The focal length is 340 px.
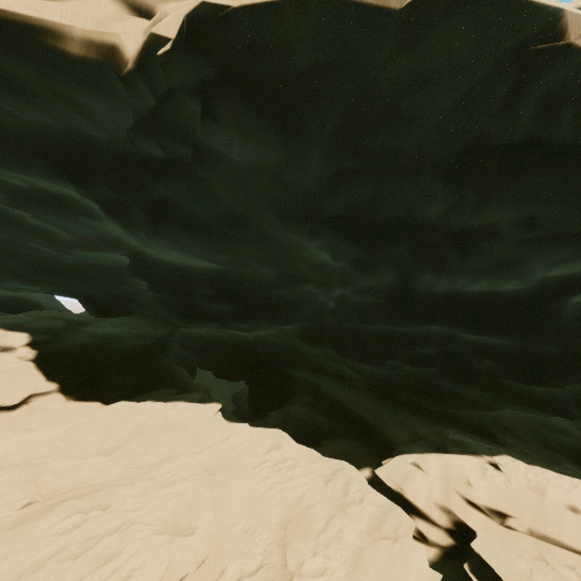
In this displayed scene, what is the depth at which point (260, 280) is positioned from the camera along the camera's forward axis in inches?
415

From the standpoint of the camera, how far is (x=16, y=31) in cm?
518

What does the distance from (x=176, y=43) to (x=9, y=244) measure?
31.2 ft

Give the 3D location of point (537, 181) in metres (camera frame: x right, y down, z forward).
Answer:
(4.10, -1.81, 5.82)

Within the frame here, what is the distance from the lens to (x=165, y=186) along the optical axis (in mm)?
6936

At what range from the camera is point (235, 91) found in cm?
506

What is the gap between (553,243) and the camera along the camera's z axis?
22.2ft

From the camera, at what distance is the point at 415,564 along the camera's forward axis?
3.31m

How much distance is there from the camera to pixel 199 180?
6.81m

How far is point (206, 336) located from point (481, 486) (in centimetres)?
1110

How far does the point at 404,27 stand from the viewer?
4636 millimetres

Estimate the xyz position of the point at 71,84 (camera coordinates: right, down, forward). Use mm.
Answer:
(-3862, -3633, 5803)

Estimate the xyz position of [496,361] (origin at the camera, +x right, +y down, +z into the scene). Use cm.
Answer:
(552, 192, 946)

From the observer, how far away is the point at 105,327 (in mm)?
9968

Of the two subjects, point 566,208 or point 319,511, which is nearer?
point 319,511

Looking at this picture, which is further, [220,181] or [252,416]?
[252,416]

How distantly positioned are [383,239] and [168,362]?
23.6ft

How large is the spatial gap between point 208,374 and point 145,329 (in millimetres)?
44427

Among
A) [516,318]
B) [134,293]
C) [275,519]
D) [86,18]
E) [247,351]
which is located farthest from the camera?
[247,351]

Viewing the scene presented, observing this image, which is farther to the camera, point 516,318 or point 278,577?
point 516,318

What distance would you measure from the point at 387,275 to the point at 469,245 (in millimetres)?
1896

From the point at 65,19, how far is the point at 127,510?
6.95 meters

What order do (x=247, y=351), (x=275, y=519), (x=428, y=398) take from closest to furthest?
(x=275, y=519)
(x=428, y=398)
(x=247, y=351)
